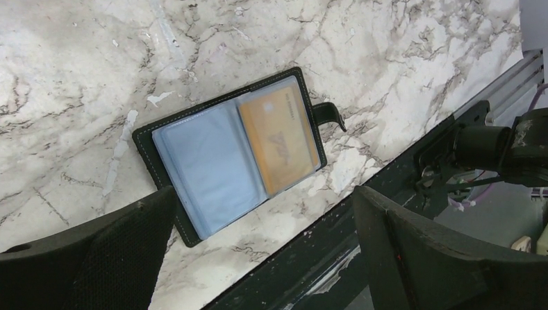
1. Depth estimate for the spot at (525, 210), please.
24.5 inches.
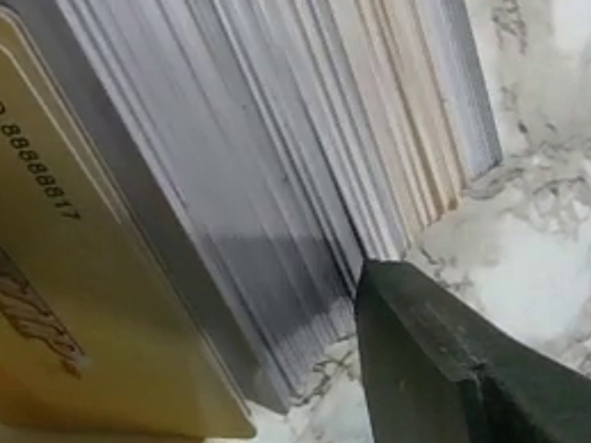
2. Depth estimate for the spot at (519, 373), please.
3.9 inches.
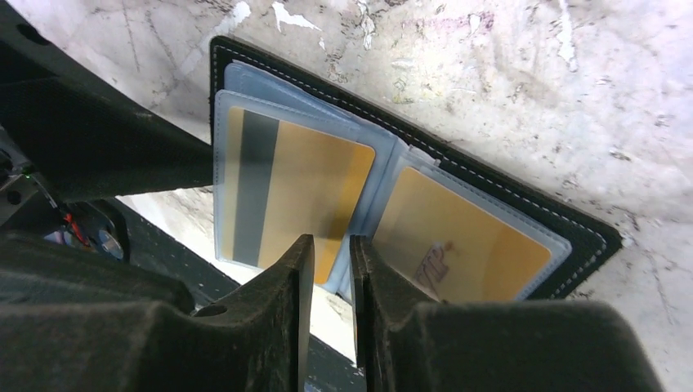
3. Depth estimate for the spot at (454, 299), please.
5.3 inches.
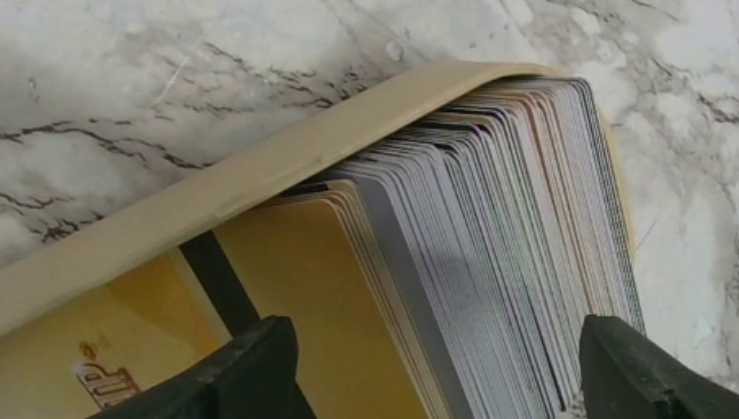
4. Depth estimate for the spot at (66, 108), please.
6.9 inches.
